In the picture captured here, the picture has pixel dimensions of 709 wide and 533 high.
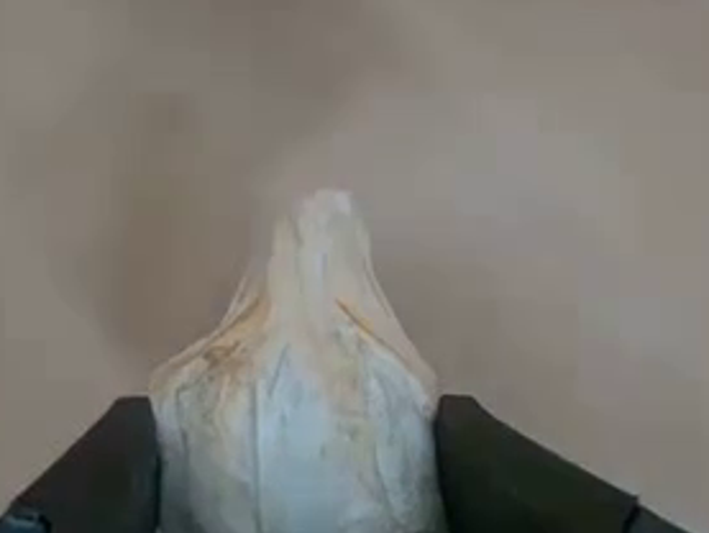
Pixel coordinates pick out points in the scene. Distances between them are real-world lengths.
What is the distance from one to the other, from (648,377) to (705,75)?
0.209 ft

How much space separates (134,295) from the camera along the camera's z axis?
0.644 ft

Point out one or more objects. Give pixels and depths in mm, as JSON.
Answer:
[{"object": "small white papery garlic bulb", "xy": [293, 442], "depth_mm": 100}]

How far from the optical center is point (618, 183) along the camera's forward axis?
0.19 m

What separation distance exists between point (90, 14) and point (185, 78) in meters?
0.03

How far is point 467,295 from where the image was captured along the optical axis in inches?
7.42

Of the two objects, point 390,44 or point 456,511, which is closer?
point 456,511

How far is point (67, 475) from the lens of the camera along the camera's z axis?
0.254 feet

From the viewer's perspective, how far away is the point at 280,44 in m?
0.20

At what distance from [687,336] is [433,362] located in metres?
0.05

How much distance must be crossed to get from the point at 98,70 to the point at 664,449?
155 millimetres

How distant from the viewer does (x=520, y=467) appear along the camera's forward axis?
0.09 m

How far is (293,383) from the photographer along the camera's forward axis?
0.342 ft

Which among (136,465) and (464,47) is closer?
(136,465)

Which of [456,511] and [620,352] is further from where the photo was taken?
[620,352]

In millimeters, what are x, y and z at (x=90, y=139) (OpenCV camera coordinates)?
(-66, -32, 201)

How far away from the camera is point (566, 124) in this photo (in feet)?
0.62

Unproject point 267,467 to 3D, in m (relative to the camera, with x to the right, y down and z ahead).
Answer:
(-0.011, 0.024, 0.099)
